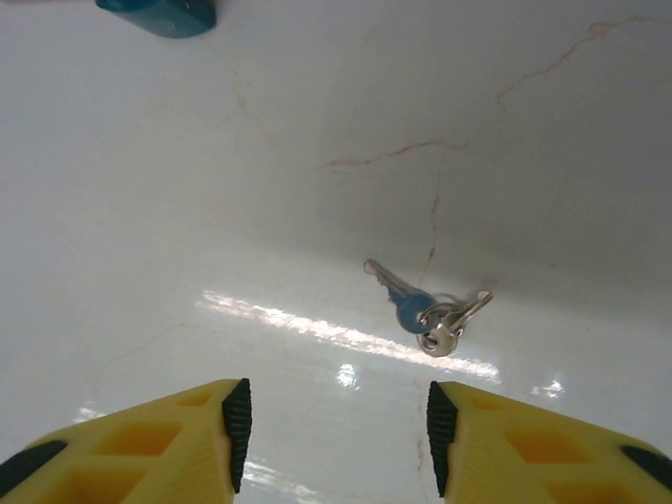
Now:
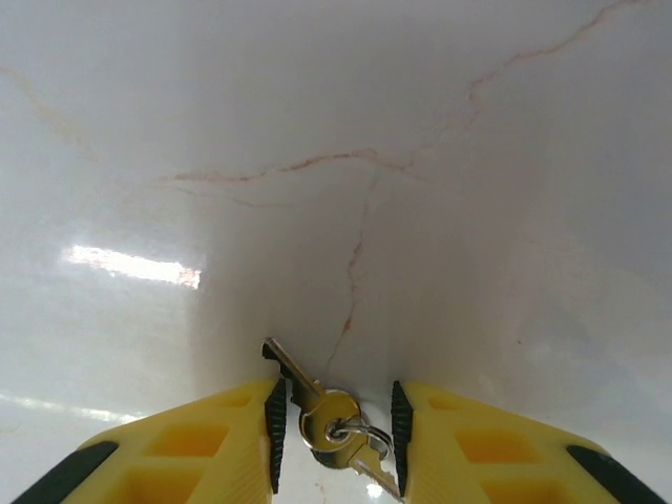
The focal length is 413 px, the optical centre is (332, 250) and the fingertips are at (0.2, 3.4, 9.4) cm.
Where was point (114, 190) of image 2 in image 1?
[295, 174]
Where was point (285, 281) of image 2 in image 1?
[389, 224]
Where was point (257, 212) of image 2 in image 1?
[374, 181]
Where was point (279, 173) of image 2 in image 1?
[387, 157]
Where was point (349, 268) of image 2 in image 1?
[431, 214]
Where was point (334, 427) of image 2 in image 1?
[420, 317]
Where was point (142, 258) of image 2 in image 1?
[307, 214]
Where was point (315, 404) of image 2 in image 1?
[404, 303]
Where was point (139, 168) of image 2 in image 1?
[309, 160]
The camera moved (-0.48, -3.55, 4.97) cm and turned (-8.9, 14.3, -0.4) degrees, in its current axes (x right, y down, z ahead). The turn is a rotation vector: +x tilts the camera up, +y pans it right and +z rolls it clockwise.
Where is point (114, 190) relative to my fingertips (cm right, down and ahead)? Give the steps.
Match in image 1: (295, 174)
Lens distortion: small
Corrected for the turn = (295, 174) rotated by (8.9, -14.3, 0.4) degrees = (183, 98)
Parallax in y = 98 - 190 = -92 px
Pixels from centre = 98 - 250 = -152 px
Depth = (focal length * move down - pixels from centre * move ahead) / parallax = (413 * (-3.55) - (-152) * 4.97) / (-92) = (-1466.15 - (-755.44)) / (-92) = -710.71 / (-92) = 7.7 cm
Right of the camera = (x - centre x) * depth / focal length = (114 - 332) * 7.7 / 413 = -4.1 cm
Down from the camera = (y - centre y) * depth / focal length = (190 - 250) * 7.7 / 413 = -1.1 cm
From the fingertips = (right, down, depth) - fingertips = (-4.1, -1.1, 7.7) - (0.2, 3.4, 9.4) = (-4.3, -4.5, -1.7) cm
Between the fingers? no
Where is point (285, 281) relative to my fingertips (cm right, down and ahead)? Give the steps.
Match in image 1: (389, 224)
Lens distortion: small
Corrected for the turn = (389, 224) rotated by (8.9, -14.3, 0.4) degrees = (286, 158)
Parallax in y = 158 - 281 = -123 px
Pixels from centre = 158 - 250 = -92 px
Depth = (focal length * move down - pixels from centre * move ahead) / parallax = (413 * (-3.55) - (-92) * 4.97) / (-123) = (-1466.15 - (-457.24)) / (-123) = -1008.91 / (-123) = 8.2 cm
Right of the camera = (x - centre x) * depth / focal length = (285 - 332) * 8.2 / 413 = -0.9 cm
Down from the camera = (y - centre y) * depth / focal length = (281 - 250) * 8.2 / 413 = 0.6 cm
From the fingertips = (right, down, depth) - fingertips = (-0.9, 0.6, 8.2) - (0.2, 3.4, 9.4) = (-1.1, -2.8, -1.2) cm
Between the fingers? no
